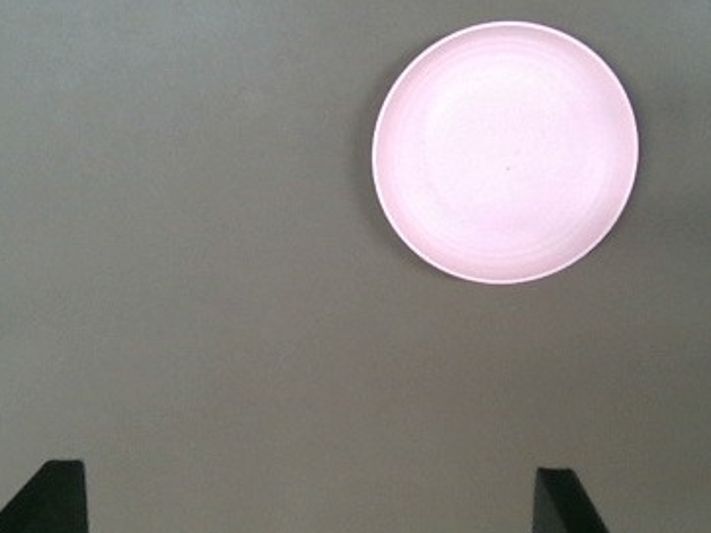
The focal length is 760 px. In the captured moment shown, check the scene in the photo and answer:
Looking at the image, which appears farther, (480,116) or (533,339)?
(533,339)

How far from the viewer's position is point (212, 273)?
63.4 centimetres

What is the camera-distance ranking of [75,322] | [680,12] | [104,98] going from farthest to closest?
[75,322] → [104,98] → [680,12]

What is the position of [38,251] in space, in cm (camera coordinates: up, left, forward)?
(1.3, 26.7, 63.8)

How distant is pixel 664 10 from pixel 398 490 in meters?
0.452

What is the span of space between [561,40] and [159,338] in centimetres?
40.5

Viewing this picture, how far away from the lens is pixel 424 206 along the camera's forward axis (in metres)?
0.594

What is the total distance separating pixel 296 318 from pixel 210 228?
0.104 meters

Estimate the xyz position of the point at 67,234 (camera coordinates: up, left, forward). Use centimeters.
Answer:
(2.8, 24.0, 63.2)

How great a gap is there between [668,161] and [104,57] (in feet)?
1.473

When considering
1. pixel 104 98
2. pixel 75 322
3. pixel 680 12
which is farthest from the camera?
pixel 75 322

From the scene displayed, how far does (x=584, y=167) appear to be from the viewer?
1.916 ft

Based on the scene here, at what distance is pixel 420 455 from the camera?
67.0 centimetres

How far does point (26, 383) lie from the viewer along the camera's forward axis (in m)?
0.674

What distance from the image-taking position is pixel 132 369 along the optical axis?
26.14 inches

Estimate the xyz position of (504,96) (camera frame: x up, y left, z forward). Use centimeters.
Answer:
(13.0, -11.4, 57.5)

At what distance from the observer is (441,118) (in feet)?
1.909

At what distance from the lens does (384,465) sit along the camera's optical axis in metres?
0.675

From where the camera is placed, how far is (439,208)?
0.596 m

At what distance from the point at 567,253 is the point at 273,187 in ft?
0.780

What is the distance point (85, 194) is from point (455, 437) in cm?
37.3

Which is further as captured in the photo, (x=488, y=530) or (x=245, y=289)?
(x=488, y=530)
